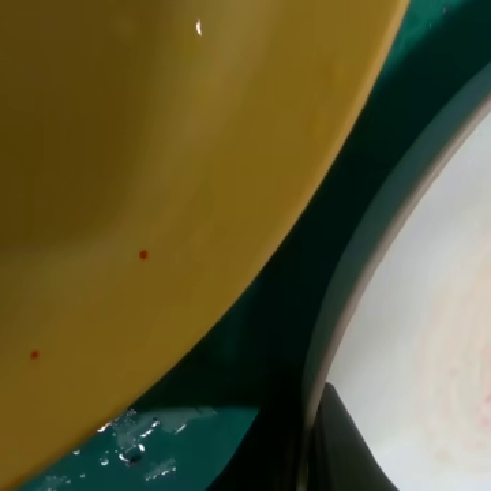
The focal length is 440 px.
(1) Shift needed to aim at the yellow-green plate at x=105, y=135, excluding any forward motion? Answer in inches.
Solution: left by 1.1; up by 2.3
